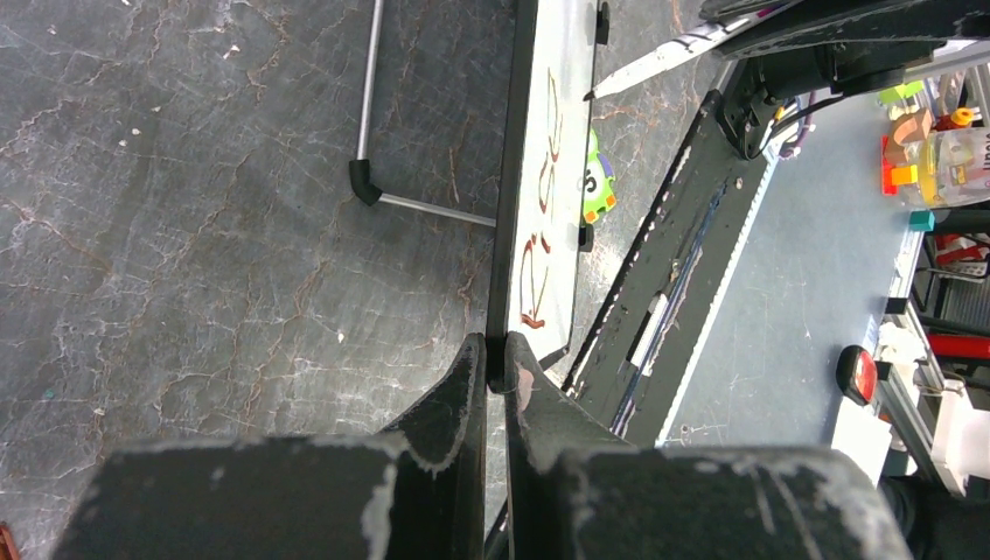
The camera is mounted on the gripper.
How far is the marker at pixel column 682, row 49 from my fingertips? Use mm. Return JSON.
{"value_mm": 135}
